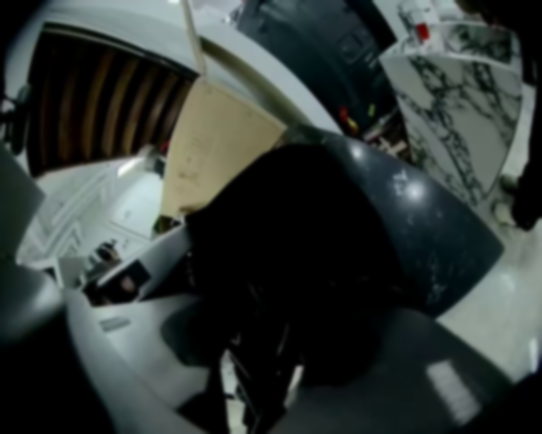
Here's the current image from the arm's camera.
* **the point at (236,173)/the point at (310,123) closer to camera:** the point at (236,173)
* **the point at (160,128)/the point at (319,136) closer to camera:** the point at (319,136)
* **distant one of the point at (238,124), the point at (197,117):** the point at (238,124)
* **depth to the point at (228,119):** 317 millimeters
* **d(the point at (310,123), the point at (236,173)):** 464 millimeters
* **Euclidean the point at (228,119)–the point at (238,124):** 33 millimeters
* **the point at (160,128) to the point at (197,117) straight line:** 2069 millimeters
